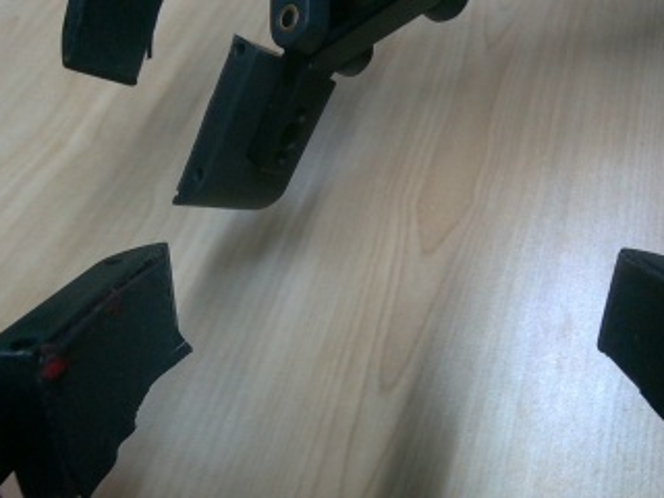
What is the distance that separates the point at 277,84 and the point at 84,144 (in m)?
0.180

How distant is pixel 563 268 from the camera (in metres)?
0.182

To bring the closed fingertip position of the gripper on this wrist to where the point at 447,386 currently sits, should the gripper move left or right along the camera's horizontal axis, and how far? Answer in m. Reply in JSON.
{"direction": "right", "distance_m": 0.030}

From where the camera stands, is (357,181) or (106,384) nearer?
(106,384)

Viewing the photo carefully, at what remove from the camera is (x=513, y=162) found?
0.206m

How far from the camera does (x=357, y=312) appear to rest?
18.2cm

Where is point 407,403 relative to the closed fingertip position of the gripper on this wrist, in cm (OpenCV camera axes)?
(1.5, 4.9, 5.2)

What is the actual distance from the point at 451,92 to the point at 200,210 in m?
0.138

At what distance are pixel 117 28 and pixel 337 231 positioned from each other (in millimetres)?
110

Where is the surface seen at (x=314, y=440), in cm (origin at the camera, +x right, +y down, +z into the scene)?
(-0.6, 6.9, 16.2)

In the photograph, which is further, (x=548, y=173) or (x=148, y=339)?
(x=548, y=173)

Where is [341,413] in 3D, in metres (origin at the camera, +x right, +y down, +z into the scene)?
(0.004, 0.061, 0.165)

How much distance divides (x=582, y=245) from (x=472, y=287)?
0.167ft

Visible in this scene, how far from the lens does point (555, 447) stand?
15.4 centimetres

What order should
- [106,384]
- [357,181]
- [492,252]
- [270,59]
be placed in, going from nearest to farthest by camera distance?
[106,384], [270,59], [492,252], [357,181]

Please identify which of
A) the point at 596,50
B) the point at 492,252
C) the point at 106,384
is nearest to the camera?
the point at 106,384

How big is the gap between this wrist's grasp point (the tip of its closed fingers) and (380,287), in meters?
0.073

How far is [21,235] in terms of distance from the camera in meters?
0.214

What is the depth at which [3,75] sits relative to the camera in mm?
266

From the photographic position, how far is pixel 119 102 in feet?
0.809

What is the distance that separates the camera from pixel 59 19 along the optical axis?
0.930 feet

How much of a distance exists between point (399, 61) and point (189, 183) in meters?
0.177

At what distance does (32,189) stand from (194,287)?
10.5 cm

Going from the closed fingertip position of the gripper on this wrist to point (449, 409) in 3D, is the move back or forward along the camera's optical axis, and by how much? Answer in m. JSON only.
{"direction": "forward", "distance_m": 0.049}

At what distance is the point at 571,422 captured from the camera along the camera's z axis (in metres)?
0.157

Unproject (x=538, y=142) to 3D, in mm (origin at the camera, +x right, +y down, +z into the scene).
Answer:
(98, -51, 210)
